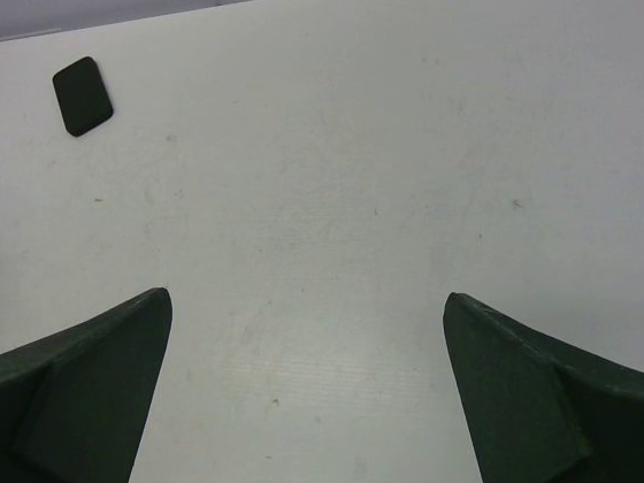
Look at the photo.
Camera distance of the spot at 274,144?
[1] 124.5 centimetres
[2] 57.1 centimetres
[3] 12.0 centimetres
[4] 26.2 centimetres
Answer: 2
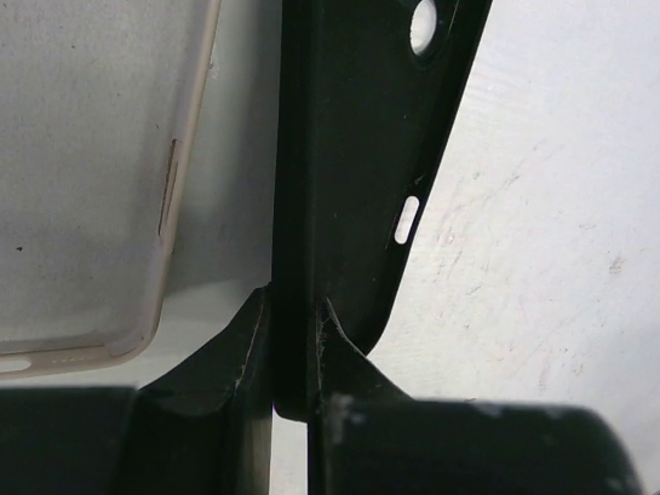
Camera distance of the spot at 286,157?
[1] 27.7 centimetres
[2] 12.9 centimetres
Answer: 2
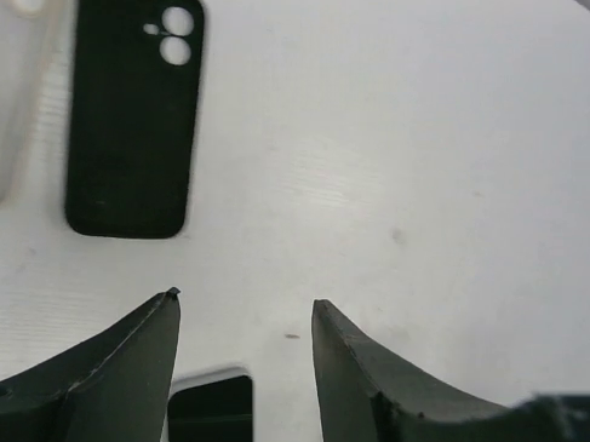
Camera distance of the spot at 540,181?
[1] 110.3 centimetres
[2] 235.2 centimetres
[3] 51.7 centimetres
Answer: 3
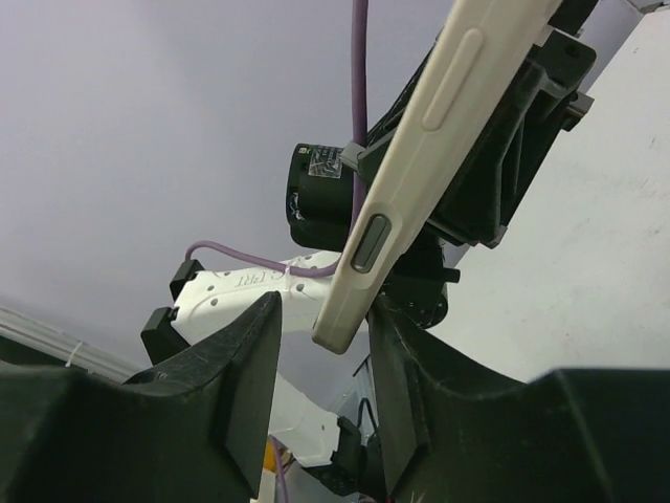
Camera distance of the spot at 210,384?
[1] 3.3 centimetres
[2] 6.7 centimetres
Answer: 2
